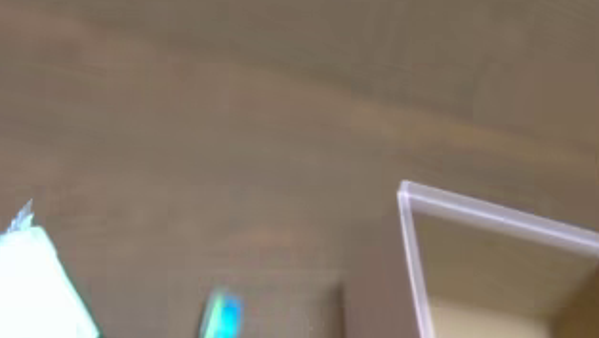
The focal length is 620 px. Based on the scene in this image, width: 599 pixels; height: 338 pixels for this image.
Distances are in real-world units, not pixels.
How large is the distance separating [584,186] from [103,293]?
1.860 ft

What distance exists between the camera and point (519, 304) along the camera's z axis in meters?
0.488

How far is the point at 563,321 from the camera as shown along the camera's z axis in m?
0.486

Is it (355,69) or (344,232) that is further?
(355,69)

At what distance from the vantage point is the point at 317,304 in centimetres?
45.2

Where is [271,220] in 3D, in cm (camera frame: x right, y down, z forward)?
(-2.1, 4.1, 50.2)

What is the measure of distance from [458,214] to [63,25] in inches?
16.66

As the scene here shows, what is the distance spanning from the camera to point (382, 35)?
67.3cm

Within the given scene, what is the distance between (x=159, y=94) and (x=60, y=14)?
144 mm

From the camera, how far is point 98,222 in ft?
1.459

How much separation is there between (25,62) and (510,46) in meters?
0.500

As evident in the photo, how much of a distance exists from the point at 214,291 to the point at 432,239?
0.514 feet

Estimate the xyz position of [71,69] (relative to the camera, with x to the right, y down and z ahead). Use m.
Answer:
(-0.201, -0.088, 0.568)

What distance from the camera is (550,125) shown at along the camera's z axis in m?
0.776

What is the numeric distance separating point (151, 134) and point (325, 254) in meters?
0.179

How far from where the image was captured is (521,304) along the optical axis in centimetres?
48.8

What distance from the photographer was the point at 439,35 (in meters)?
0.678

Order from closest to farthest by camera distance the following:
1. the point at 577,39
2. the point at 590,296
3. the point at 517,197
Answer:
1. the point at 590,296
2. the point at 517,197
3. the point at 577,39

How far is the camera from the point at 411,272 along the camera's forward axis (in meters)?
0.358

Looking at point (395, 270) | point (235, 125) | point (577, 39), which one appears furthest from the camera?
point (577, 39)

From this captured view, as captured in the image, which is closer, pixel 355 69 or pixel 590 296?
pixel 590 296

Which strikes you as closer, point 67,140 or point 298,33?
point 67,140

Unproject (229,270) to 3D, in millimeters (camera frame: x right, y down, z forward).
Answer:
(-48, 72, 450)
